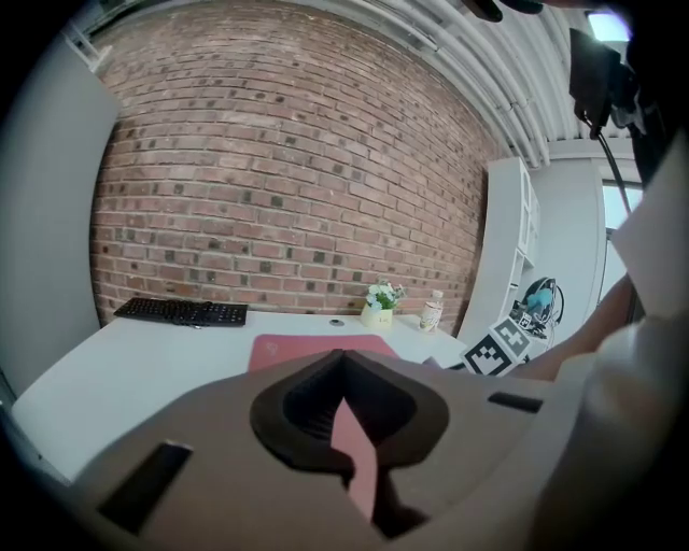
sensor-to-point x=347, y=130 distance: 0.54 metres
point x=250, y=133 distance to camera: 0.42 metres
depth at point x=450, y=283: 0.97 metres
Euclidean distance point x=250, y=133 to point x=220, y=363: 0.70 metres
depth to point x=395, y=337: 0.55 metres
